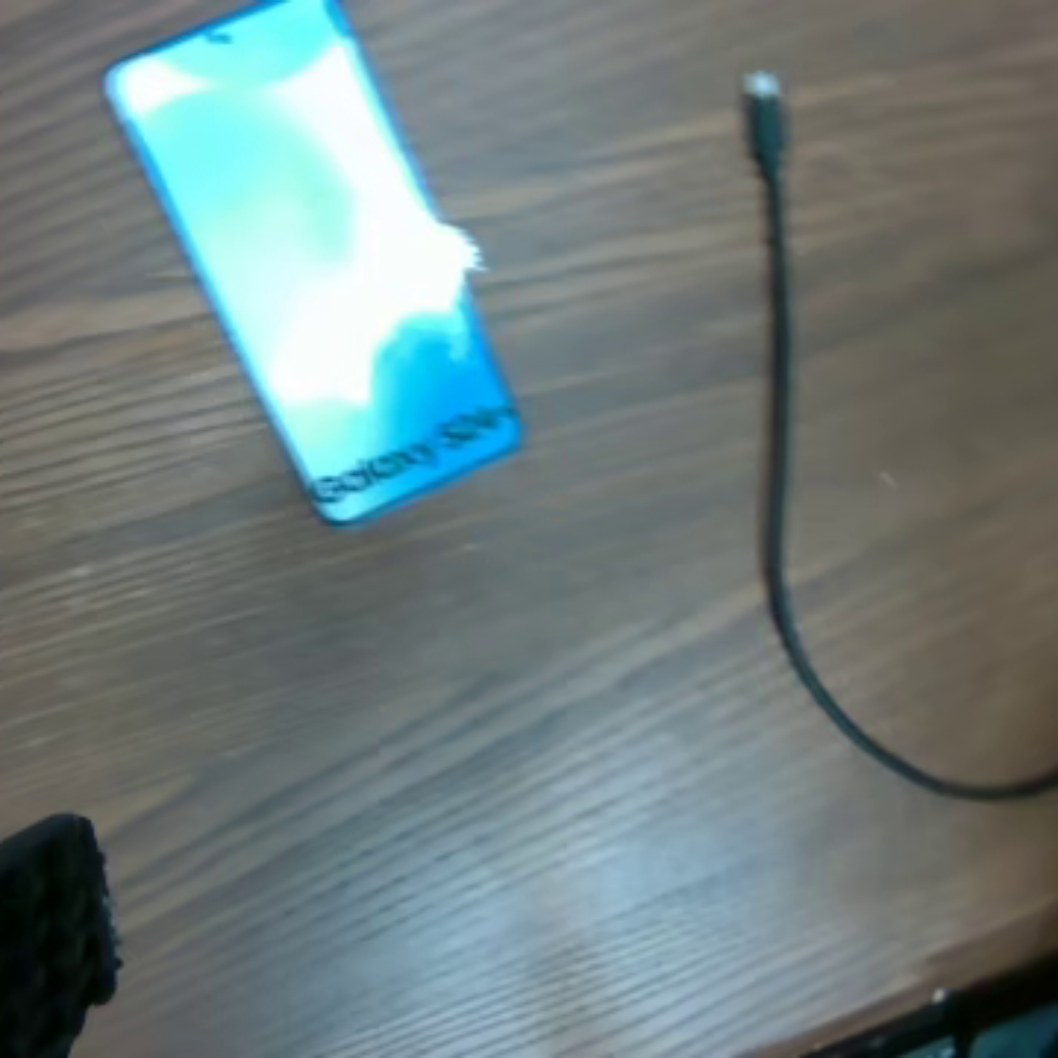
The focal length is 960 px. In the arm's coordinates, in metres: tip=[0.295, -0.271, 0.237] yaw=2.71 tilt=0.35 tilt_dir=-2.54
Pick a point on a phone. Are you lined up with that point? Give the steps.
Phone: at (327, 260)
Spot straight below the gripper: (436, 518)
Error right in the picture ≈ -0.034 m
Error up in the picture ≈ 0.086 m
Picture right, in the arm's axes = (cos(yaw), sin(yaw)) = (cos(2.71), sin(2.71)) = (-0.908, 0.418)
Picture up, in the arm's axes = (-sin(yaw), cos(yaw)) = (-0.418, -0.908)
Move = error right * picture right + error up * picture up = -0.034 * (-0.908, 0.418) + 0.086 * (-0.418, -0.908) = (-0.005, -0.092) m
Target = tip + move = (0.295, -0.271) + (-0.005, -0.092) = (0.290, -0.363) m
Distance to move = sqrt((-0.005)^2 + (-0.092)^2) = 0.092 m
Lined up (within 0.02 m)? 0.092 >= 0.02, so no
